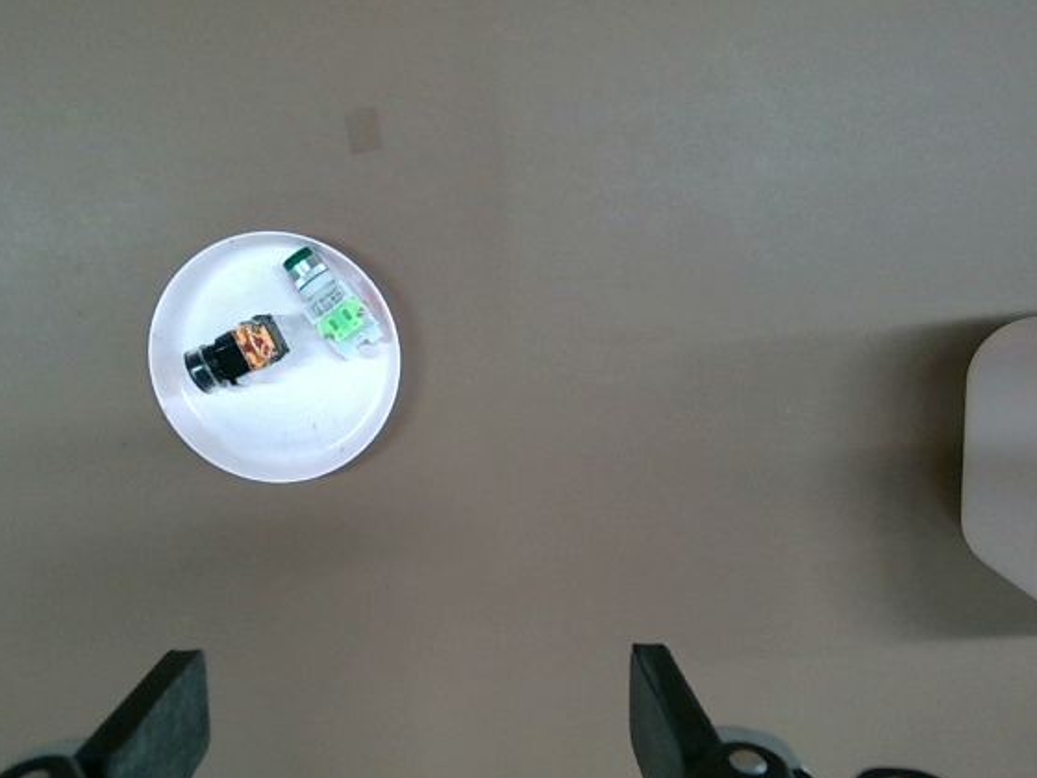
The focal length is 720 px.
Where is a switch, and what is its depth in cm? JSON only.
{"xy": [239, 349], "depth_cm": 50.9}
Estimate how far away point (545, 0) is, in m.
0.501
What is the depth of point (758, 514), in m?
0.559
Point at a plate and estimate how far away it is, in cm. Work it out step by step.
Location: (289, 428)
Edge pixels: (149, 357), (400, 357)
Size in pixels = 400 - 149 = 251 px
True size ≈ 18.6 cm
Distance = focal length × true size / size in pixels = 720 × 18.6 / 251 = 53.4 cm
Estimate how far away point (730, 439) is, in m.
0.550
